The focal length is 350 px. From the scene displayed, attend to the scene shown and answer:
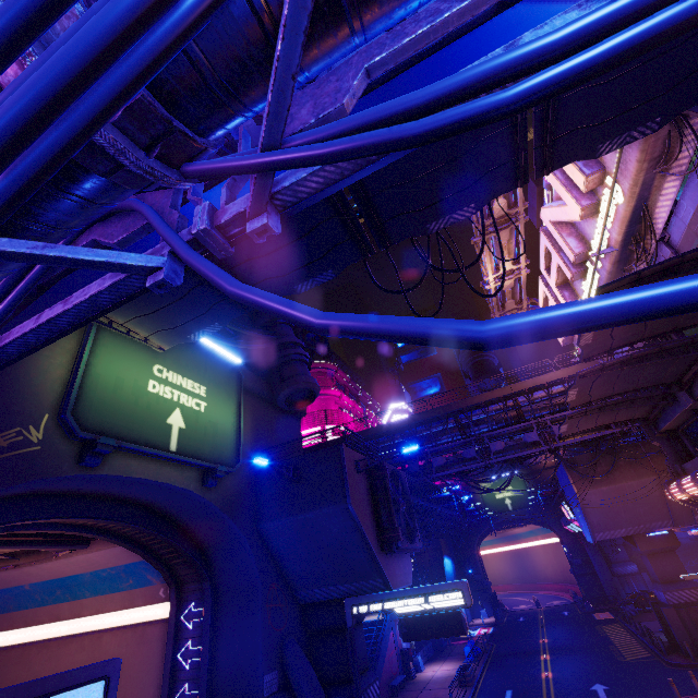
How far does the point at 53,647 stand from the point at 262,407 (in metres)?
16.2

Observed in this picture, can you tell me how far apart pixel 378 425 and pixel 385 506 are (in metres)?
15.1

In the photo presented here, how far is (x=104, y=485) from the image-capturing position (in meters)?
12.2

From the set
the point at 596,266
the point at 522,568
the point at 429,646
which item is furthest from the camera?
the point at 522,568

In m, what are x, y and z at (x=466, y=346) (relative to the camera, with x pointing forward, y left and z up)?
(1.46, -0.49, 0.01)

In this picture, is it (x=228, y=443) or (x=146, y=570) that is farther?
(x=146, y=570)

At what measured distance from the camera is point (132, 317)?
1087 centimetres

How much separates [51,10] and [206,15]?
632mm

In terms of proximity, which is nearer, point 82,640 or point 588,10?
point 588,10

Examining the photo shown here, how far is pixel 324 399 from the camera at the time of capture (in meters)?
52.5

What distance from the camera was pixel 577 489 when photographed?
1109 inches

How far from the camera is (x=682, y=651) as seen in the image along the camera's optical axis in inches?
975

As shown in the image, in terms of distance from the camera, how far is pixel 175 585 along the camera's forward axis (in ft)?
55.6

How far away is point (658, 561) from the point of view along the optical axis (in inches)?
1068

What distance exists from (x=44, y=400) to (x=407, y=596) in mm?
14723

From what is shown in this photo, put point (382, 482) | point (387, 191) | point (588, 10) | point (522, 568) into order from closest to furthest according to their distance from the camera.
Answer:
point (588, 10) → point (387, 191) → point (382, 482) → point (522, 568)

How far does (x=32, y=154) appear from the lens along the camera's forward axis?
5.17ft

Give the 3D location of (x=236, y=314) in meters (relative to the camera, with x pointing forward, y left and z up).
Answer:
(11.35, 3.67, 1.12)

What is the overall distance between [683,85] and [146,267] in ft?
36.4

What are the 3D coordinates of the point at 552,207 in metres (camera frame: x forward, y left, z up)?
(15.43, -8.99, 6.24)

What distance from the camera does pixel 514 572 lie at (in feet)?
253

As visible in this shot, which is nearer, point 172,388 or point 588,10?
point 588,10

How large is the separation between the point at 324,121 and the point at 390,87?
2853 millimetres
